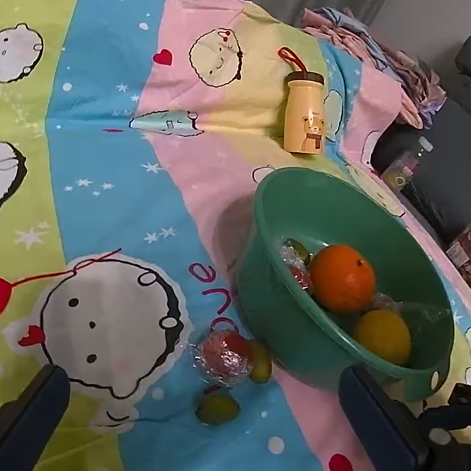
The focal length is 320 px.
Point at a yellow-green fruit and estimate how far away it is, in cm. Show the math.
Position in the image: (261, 360)
Edge pixels: (260, 343), (261, 383)
Apparent span = sqrt((261 - 260)**2 + (383 - 343)**2) = 40 px
Real span ~ 2.7 cm
Distance = focal length * real span / apparent span = 320 * 2.7 / 40 = 21.6 cm
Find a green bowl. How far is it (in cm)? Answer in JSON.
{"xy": [307, 205], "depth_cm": 29.8}
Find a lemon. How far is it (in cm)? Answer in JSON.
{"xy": [381, 331], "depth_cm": 22.9}
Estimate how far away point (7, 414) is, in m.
0.073
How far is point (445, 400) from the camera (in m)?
0.256
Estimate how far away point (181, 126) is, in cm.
44.1
